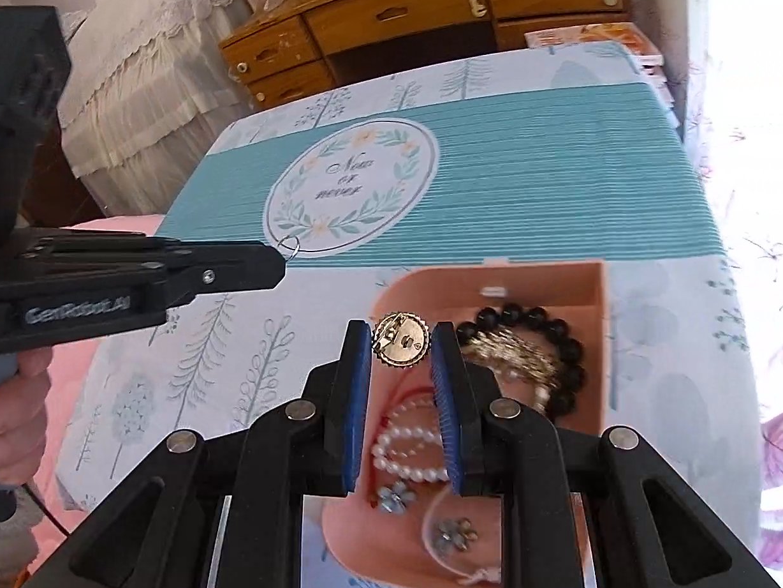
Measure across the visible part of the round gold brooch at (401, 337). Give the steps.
Actual size ≈ 1.7 cm
Edges: (401, 311), (401, 367)
Apparent size = 367 − 311 = 56 px
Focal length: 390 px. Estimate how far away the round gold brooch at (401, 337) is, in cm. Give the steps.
Depth = focal length × actual size ÷ apparent size = 390 × 1.7 ÷ 56 = 11.8 cm
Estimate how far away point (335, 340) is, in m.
0.280
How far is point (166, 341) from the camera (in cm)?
34.9
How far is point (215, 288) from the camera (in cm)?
12.9
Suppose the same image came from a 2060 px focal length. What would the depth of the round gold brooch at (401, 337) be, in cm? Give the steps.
Depth = focal length × actual size ÷ apparent size = 2060 × 1.7 ÷ 56 = 62.5 cm
